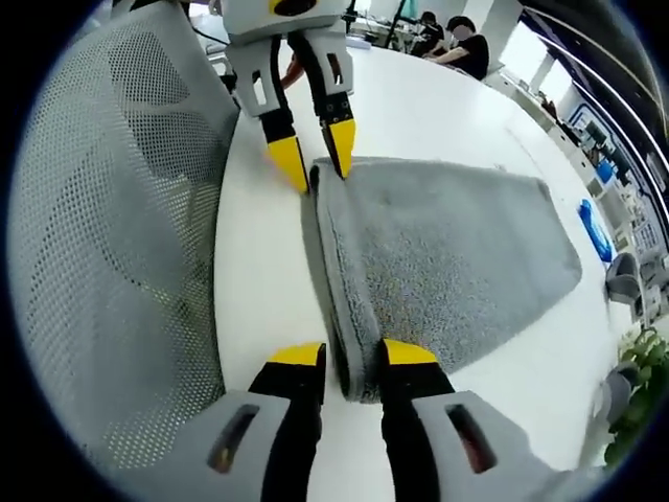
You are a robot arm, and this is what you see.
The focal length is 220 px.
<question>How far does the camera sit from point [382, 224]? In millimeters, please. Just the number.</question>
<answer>160</answer>
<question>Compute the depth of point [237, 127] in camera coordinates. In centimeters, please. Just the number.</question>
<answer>20.1</answer>
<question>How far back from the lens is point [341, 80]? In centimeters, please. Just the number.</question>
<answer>13.2</answer>
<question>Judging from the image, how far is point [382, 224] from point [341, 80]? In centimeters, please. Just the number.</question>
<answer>11.5</answer>
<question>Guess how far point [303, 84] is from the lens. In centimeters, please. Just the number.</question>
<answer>27.5</answer>
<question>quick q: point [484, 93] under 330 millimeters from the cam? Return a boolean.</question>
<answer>false</answer>
